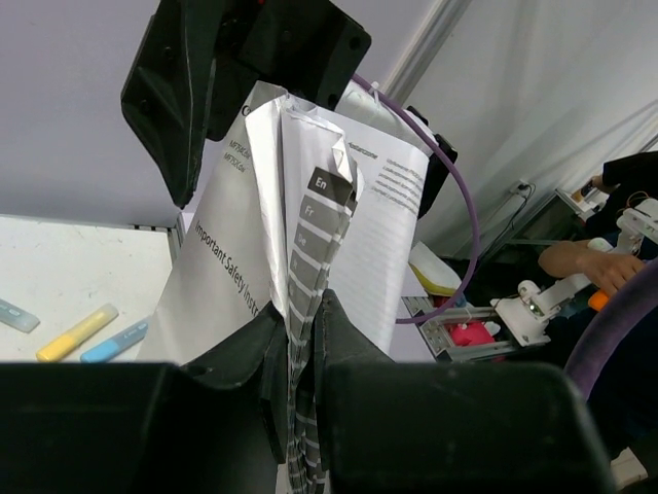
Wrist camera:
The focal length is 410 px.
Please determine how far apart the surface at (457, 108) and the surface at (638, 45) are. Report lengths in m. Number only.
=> 1.444
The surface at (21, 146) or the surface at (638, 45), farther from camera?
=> surface at (638, 45)
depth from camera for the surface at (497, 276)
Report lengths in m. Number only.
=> 3.051
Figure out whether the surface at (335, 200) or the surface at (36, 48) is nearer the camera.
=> surface at (335, 200)
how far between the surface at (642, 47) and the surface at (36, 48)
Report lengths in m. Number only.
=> 2.279
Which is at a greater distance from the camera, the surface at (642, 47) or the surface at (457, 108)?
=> surface at (642, 47)
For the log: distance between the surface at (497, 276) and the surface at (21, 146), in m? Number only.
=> 3.052
